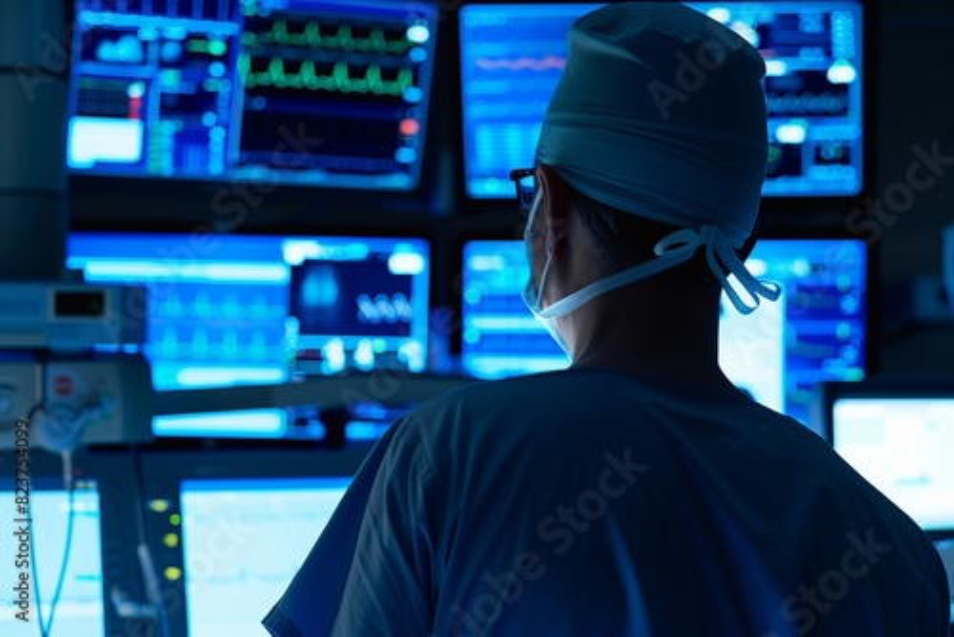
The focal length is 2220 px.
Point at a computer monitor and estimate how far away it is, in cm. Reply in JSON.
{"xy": [746, 342], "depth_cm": 290.4}
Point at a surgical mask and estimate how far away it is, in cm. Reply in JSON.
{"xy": [645, 269], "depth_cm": 180.6}
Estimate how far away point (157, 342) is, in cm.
283.8
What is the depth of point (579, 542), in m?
1.746
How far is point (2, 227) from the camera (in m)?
2.288
